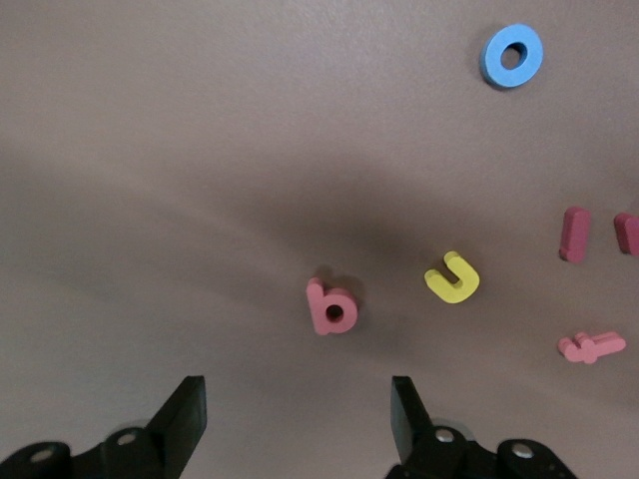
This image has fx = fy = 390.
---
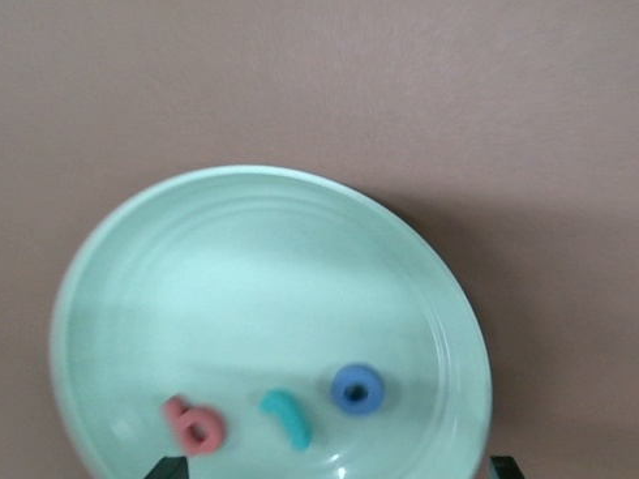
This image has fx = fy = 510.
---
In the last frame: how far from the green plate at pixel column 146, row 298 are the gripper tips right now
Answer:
The straight-line distance between the gripper tips and the green plate at pixel column 146, row 298 is 12.9 cm.
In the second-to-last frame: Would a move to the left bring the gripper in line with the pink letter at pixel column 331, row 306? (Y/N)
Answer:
N
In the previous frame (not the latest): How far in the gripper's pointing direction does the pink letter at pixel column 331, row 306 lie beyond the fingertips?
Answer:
The along-axis distance from the fingertips to the pink letter at pixel column 331, row 306 works out to 5.4 cm.
